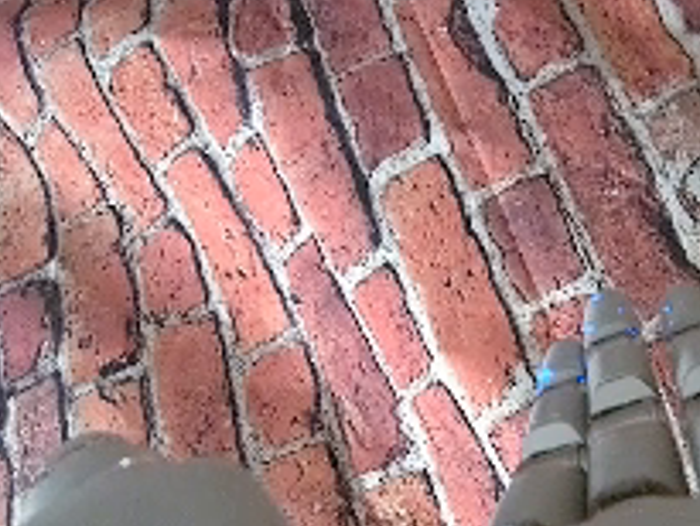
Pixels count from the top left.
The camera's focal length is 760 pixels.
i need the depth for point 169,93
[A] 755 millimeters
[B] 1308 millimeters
[A]

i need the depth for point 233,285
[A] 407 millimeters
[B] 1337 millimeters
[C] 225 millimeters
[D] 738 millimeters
[D]

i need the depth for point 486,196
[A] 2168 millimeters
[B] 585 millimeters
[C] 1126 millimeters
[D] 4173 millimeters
[B]

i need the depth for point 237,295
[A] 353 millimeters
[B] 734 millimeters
[B]

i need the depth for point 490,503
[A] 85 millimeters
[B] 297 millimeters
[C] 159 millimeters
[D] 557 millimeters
[D]

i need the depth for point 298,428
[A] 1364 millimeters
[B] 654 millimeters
[B]

